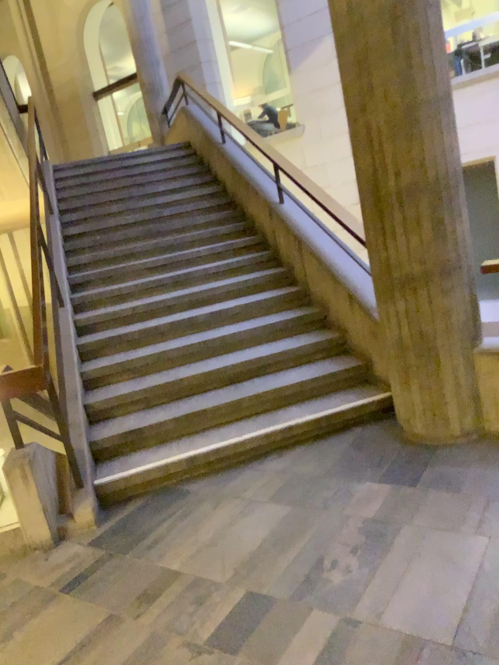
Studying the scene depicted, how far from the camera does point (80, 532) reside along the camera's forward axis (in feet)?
9.48

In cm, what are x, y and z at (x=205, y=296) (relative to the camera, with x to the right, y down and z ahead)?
(-38, -26, 482)

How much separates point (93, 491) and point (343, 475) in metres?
1.42

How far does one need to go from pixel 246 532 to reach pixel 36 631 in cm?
97

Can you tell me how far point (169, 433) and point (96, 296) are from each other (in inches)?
68.1

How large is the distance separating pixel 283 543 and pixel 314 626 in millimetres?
528

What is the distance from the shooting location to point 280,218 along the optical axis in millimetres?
4961

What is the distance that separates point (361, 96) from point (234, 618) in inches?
97.6

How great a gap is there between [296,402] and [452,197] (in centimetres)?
165

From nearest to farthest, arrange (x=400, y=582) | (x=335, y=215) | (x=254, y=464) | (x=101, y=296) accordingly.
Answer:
(x=400, y=582)
(x=254, y=464)
(x=335, y=215)
(x=101, y=296)

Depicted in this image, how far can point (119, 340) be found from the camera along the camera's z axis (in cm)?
433

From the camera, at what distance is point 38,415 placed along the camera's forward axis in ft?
10.5

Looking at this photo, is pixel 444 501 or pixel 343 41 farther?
pixel 343 41

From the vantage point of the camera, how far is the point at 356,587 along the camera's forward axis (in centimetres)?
208

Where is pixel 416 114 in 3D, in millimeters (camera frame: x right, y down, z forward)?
(833, -1049, 2727)

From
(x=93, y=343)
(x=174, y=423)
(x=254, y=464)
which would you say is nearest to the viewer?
(x=254, y=464)

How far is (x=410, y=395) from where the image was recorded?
123 inches

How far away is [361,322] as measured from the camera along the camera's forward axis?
3.82m

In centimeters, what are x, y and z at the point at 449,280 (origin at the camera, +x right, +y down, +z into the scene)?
(107, -24, 292)

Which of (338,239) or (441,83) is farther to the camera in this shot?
(338,239)

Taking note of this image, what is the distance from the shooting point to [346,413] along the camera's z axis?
3.54 metres

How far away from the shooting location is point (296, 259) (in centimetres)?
474
